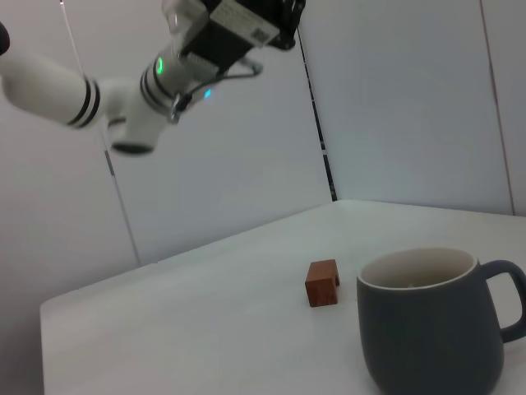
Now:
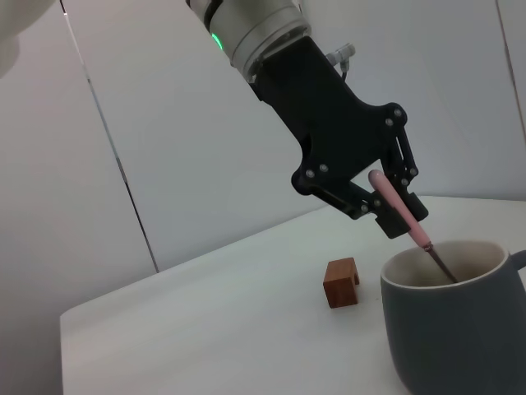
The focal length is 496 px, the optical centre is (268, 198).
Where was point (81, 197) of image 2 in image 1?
[70, 187]
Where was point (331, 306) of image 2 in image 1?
[311, 305]
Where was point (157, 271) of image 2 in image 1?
[140, 264]
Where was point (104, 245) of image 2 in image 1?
[90, 236]
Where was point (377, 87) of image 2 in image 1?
[366, 96]
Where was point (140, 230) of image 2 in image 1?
[127, 223]
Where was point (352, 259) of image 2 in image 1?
[334, 261]
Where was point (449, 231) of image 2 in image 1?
[427, 239]
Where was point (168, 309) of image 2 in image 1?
[152, 301]
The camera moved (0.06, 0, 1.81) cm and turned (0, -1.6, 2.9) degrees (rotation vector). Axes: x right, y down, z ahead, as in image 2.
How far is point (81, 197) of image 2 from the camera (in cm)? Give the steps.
Same point in image 1: (70, 187)
Lens distortion: small
Corrected for the turn = (70, 187) rotated by (0, 1.6, -2.9) degrees = (86, 197)
Disparity in x = 86 − 81 = 5 px, too small to triangulate
Depth by eye ≈ 84.4 cm
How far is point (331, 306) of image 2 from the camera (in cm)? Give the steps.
Same point in image 1: (311, 305)
Lens distortion: small
Corrected for the turn = (311, 305) rotated by (0, 1.6, -2.9) degrees = (330, 303)
Disparity in y = 303 − 306 = -3 px, too small to triangulate
Depth by eye ≈ 50.8 cm
